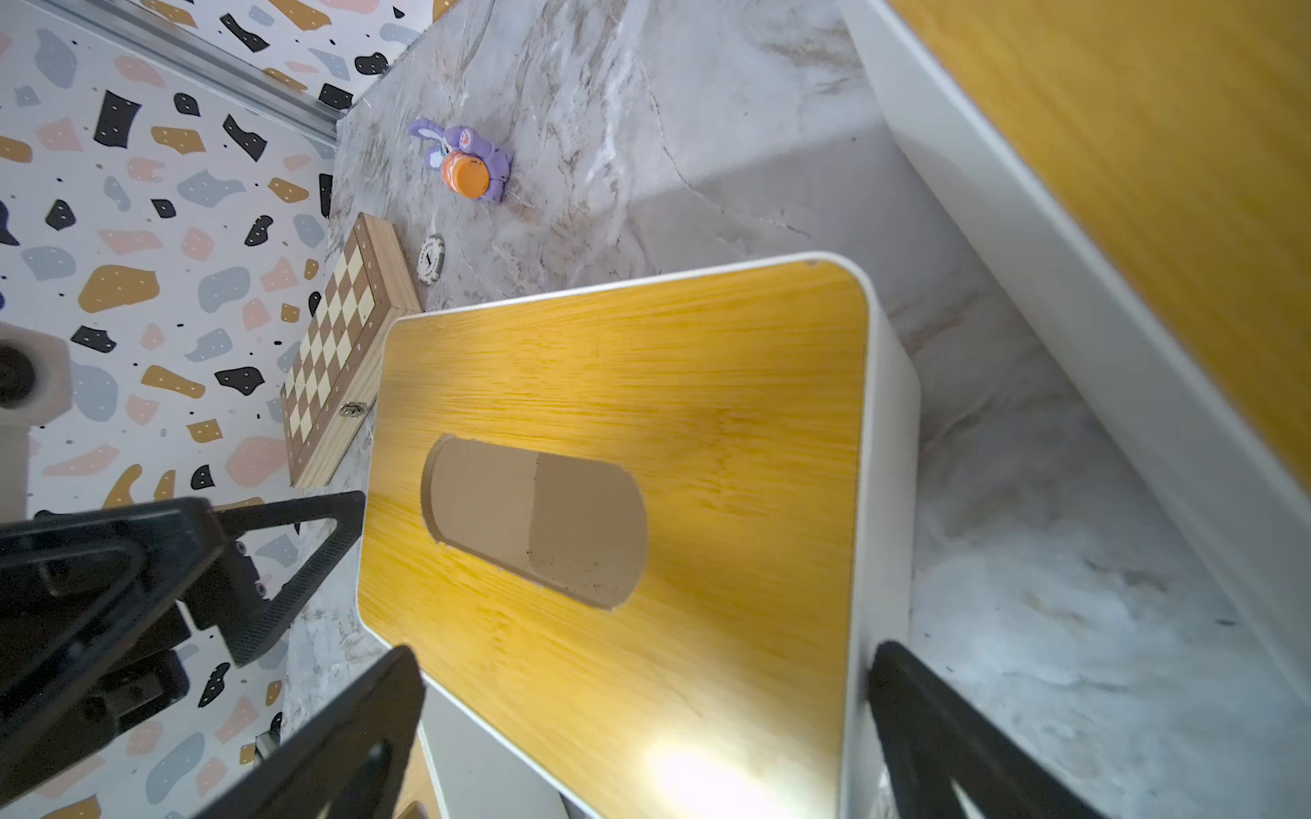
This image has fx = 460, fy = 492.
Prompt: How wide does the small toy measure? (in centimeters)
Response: Around 3.7 cm.

